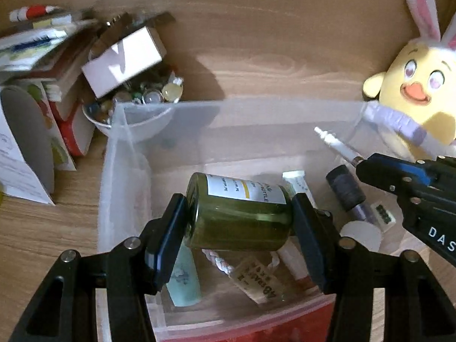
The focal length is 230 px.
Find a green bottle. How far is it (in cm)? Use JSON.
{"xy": [237, 217], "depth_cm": 10.1}
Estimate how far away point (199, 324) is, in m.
0.13
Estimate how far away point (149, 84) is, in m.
0.21
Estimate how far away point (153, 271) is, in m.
0.07
